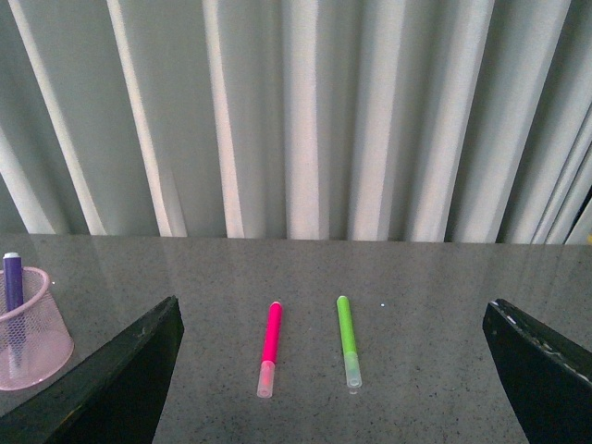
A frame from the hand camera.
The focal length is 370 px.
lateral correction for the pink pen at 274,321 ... Left
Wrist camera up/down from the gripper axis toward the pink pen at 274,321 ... Down
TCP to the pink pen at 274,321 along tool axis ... 10.3 inches
